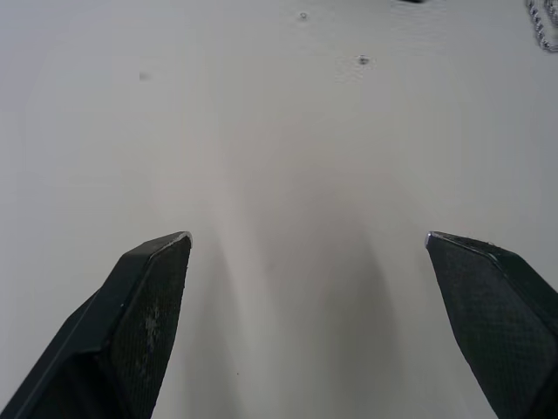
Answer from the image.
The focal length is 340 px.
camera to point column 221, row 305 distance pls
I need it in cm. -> 12.4 cm
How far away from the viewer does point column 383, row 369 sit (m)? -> 0.109 m
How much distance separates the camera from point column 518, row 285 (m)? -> 0.065 m
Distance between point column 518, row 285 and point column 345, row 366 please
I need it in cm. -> 6.5 cm
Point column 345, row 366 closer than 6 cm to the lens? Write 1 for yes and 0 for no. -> 0
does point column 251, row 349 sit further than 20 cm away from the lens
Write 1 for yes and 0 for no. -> 0
